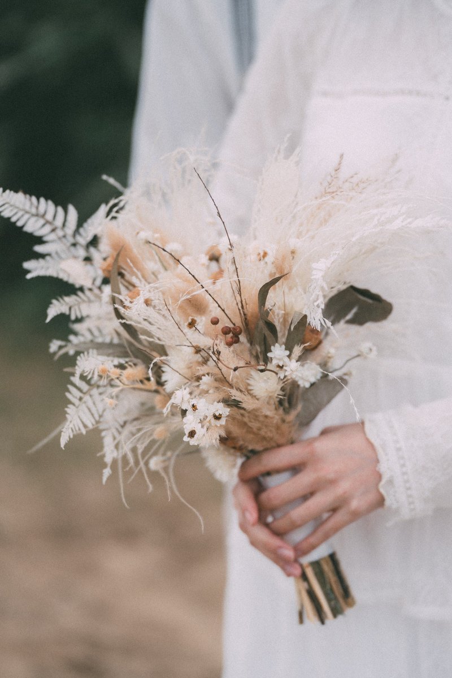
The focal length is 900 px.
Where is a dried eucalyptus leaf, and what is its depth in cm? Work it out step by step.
Location: (122, 318)
Opposite edges: (115, 257), (148, 361)
Apparent size = sqrt((148 - 115)^2 + (361 - 257)^2) = 109 px
True size: about 8.4 cm
Depth = focal length * true size / apparent size = 900 * 8.4 / 109 = 69.4 cm
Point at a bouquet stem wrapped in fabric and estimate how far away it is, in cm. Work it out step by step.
Location: (316, 571)
Opposite edges: (278, 474), (335, 617)
Apparent size = sqrt((335 - 278)^2 + (617 - 474)^2) = 154 px
True size: about 13.1 cm
Depth = focal length * true size / apparent size = 900 * 13.1 / 154 = 76.6 cm
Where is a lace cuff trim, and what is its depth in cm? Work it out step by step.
Location: (391, 466)
Opposite edges: (379, 415), (403, 518)
Apparent size = sqrt((403 - 379)^2 + (518 - 415)^2) = 106 px
True size: about 8.5 cm
Depth = focal length * true size / apparent size = 900 * 8.5 / 106 = 72.2 cm
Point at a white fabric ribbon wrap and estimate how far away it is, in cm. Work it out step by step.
Location: (290, 507)
Opposite edges: (272, 473), (319, 558)
Apparent size = sqrt((319 - 272)^2 + (558 - 473)^2) = 97 px
True size: about 8.3 cm
Depth = focal length * true size / apparent size = 900 * 8.3 / 97 = 77.0 cm
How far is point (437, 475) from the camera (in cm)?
71.3
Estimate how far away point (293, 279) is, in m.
0.66
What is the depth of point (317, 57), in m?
0.86
